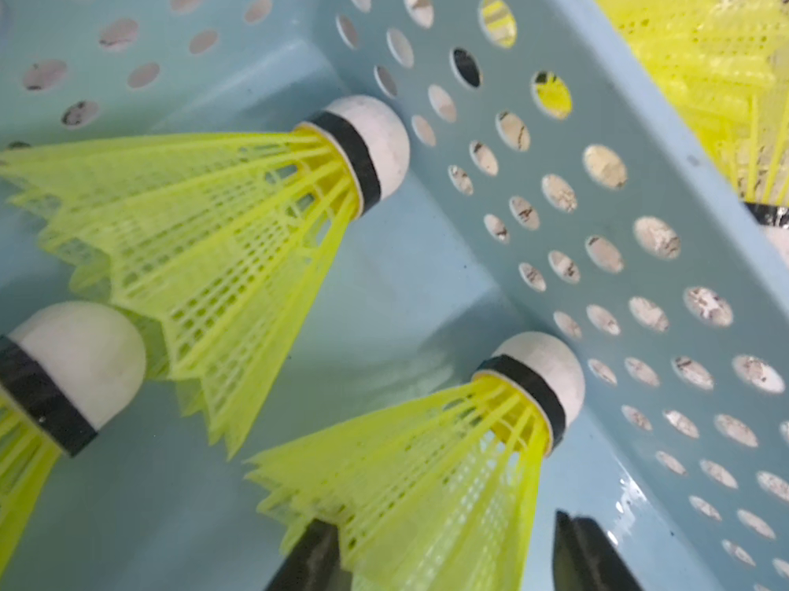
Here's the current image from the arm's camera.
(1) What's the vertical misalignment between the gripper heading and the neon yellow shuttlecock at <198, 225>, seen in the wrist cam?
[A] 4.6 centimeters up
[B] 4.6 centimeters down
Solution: [A] 4.6 centimeters up
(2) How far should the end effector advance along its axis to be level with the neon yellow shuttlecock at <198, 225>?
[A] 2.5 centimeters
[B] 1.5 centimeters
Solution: [A] 2.5 centimeters
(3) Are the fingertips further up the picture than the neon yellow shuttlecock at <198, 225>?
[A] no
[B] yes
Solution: [A] no
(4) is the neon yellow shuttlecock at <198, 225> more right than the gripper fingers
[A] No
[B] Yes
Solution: [A] No
